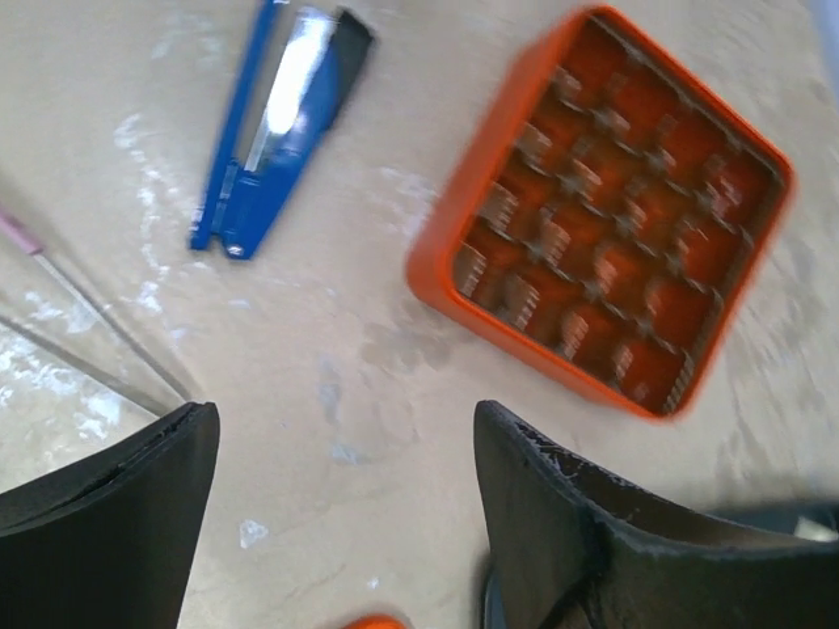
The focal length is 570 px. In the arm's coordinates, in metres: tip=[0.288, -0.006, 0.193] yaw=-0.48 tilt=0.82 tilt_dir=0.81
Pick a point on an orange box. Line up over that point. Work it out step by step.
Orange box: at (667, 182)
Going straight down, the gripper lands at: (265, 348)
Error right in the image ≈ 0.235 m
Error up in the image ≈ 0.100 m
Image right, in the arm's axes = (cos(yaw), sin(yaw)) = (cos(-0.48), sin(-0.48)) = (0.887, -0.462)
Image up, in the arm's axes = (-sin(yaw), cos(yaw)) = (0.462, 0.887)
Move = error right × image right + error up × image up = 0.235 × (0.887, -0.462) + 0.100 × (0.462, 0.887) = (0.255, -0.020) m
Goal = tip + move = (0.288, -0.006) + (0.255, -0.020) = (0.543, -0.026) m
Length of the move = √(0.255² + (-0.020)²) = 0.256 m
Lined up to begin with (within 0.02 m)? 0.256 ≥ 0.02, so no
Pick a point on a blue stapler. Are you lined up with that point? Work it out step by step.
Blue stapler: at (308, 45)
Going straight down, the gripper lands at: (265, 348)
Error right in the image ≈ 0.019 m
Error up in the image ≈ 0.161 m
Image right, in the arm's axes = (cos(yaw), sin(yaw)) = (cos(-0.48), sin(-0.48)) = (0.887, -0.462)
Image up, in the arm's axes = (-sin(yaw), cos(yaw)) = (0.462, 0.887)
Move = error right × image right + error up × image up = 0.019 × (0.887, -0.462) + 0.161 × (0.462, 0.887) = (0.091, 0.134) m
Goal = tip + move = (0.288, -0.006) + (0.091, 0.134) = (0.379, 0.128) m
Length of the move = √(0.091² + 0.134²) = 0.162 m
Lined up (within 0.02 m)? 0.162 ≥ 0.02, so no
